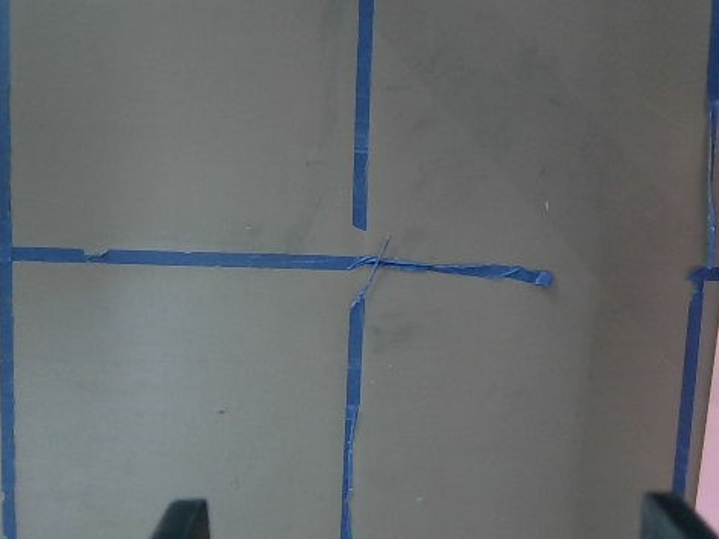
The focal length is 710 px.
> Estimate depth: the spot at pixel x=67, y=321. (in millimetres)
Approximately 492 millimetres
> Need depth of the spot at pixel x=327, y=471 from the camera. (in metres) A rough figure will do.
Approximately 0.51 metres
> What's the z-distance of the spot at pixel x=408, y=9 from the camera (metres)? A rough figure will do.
Approximately 0.47 metres
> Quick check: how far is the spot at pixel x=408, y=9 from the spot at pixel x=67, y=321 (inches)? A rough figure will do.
Approximately 12 inches
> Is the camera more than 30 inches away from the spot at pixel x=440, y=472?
No
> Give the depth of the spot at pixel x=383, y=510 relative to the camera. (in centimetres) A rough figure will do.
Approximately 51 centimetres
